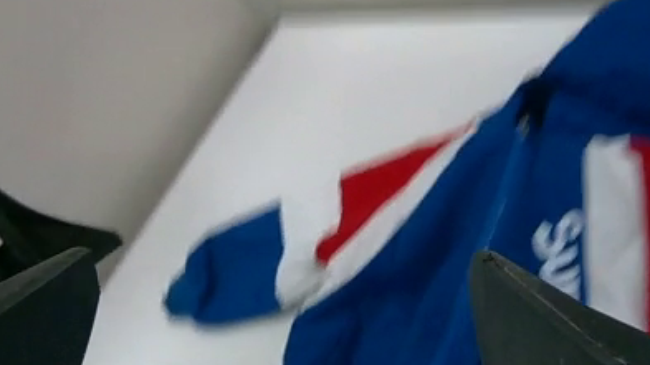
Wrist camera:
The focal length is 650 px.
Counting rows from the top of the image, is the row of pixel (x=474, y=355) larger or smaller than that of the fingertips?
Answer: Larger.
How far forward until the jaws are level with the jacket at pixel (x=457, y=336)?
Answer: 17.3 cm.
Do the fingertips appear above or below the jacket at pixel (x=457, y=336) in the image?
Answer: Above.
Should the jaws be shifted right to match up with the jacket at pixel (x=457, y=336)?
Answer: Yep.
